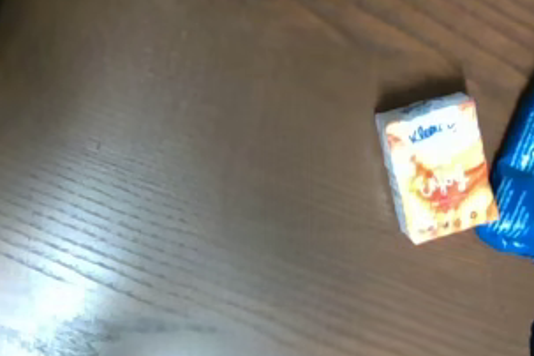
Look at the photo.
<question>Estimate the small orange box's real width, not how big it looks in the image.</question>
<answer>2 inches.</answer>
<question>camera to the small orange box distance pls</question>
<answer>12 inches.</answer>
